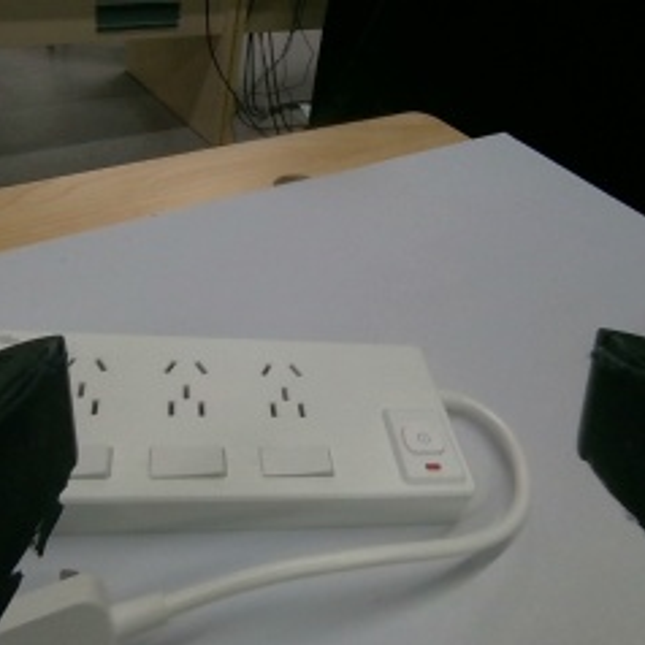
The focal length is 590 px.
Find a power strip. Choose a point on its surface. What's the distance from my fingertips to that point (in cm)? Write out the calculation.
Where the fingertips would meet: pixel (316, 364), depth ≈ 11.4 cm
Power strip: pixel (247, 434), depth ≈ 24.5 cm
Forward = object depth - fingertip depth = 24.5 - 11.4 = 13.1 cm
Right of the fingertips ≈ -1.7 cm
Down from the fingertips ≈ 3.8 cm
Straight-line distance = √(forward² + right² + down²) = √(13.1² + (-1.7)² + 3.8²) = 13.7 cm
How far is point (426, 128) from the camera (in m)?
0.610
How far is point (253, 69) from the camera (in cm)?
182.1
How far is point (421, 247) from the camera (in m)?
0.413
